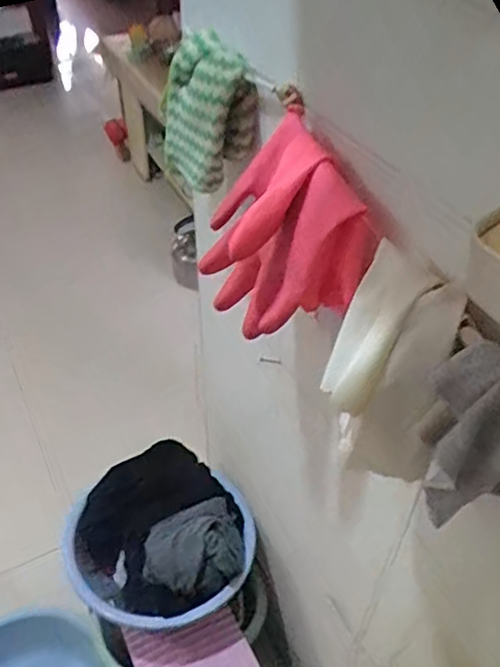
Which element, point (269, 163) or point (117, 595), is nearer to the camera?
point (269, 163)

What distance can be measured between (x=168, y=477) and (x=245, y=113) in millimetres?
683

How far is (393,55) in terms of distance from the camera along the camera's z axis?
17.88 inches

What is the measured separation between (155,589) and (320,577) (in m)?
0.293

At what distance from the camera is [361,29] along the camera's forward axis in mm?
445

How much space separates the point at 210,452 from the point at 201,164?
2.251 feet

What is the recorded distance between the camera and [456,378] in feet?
1.188

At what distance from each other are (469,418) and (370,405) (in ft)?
0.226

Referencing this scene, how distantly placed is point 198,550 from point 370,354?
62.0 centimetres

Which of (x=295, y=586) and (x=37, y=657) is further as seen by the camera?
(x=37, y=657)

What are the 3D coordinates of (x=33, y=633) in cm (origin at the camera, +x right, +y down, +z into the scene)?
(-41.9, 58.1, 115.8)

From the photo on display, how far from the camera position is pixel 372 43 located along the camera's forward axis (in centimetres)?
45.1

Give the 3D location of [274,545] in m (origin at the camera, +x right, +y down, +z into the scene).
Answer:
(0.044, 0.383, 1.079)

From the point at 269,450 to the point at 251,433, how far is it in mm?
48

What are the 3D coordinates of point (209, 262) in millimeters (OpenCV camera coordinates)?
(-38, -66, 556)

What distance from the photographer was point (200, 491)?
103.9 cm

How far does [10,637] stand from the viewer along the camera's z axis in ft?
3.782

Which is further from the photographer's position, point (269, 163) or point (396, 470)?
point (269, 163)

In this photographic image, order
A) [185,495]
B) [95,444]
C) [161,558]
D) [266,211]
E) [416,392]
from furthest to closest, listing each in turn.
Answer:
[95,444] > [185,495] > [161,558] > [266,211] > [416,392]

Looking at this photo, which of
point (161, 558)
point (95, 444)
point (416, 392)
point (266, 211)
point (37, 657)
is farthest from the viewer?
point (95, 444)

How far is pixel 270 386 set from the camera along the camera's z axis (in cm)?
105.6

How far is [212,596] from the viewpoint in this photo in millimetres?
931

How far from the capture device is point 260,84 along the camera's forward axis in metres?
0.558
